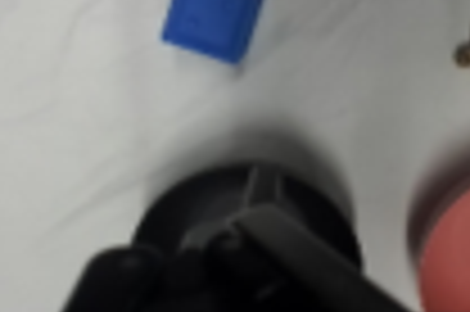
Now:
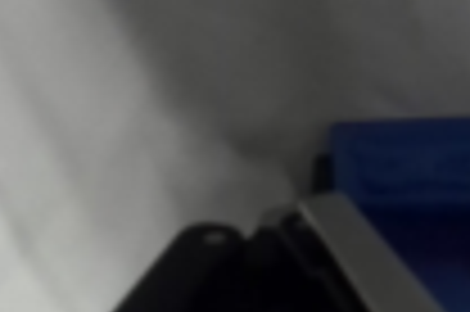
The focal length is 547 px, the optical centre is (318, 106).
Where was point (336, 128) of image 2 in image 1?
out of view
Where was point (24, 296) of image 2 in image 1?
out of view
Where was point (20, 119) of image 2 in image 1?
out of view
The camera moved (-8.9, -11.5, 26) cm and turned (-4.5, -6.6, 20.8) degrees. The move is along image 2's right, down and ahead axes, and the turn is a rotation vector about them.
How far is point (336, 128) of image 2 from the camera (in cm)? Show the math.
Match in image 1: out of view, so can't triangulate
Depth by eye ≈ 15.6 cm
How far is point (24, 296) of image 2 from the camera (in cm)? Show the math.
Match in image 1: out of view, so can't triangulate
Depth by eye ≈ 17.3 cm
